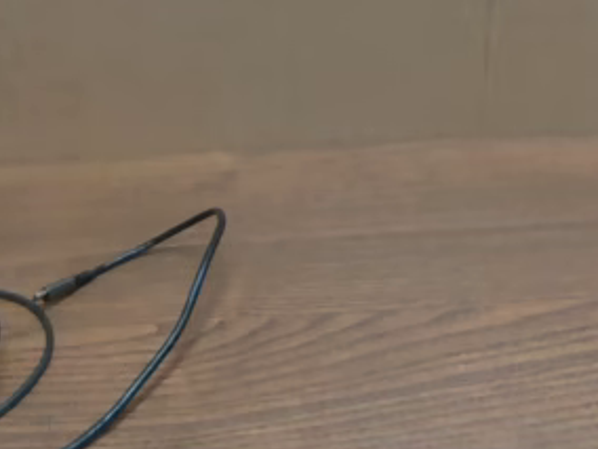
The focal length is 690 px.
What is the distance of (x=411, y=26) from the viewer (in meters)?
0.576

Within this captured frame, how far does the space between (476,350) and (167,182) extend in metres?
0.308

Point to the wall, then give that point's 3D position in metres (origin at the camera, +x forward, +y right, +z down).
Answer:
(276,5), at (0.567, -0.018, -0.180)

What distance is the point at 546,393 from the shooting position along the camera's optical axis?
334mm

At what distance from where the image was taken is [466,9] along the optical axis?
569mm

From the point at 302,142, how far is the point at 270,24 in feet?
0.353

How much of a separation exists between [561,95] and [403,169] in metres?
0.166

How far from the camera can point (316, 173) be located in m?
0.571

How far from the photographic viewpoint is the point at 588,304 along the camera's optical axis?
1.290ft

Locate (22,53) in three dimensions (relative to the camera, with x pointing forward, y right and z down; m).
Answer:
(0.584, -0.233, -0.144)

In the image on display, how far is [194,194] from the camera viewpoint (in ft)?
1.799

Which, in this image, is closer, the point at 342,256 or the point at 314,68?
the point at 342,256

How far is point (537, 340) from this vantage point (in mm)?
370

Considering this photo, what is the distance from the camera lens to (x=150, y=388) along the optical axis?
0.356 m

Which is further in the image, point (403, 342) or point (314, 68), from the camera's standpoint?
point (314, 68)

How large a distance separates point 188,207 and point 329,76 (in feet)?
0.566

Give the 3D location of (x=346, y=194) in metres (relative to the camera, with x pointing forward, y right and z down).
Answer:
(0.533, 0.037, -0.023)

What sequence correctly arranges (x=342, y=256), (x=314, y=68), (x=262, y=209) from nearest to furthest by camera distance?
(x=342, y=256), (x=262, y=209), (x=314, y=68)
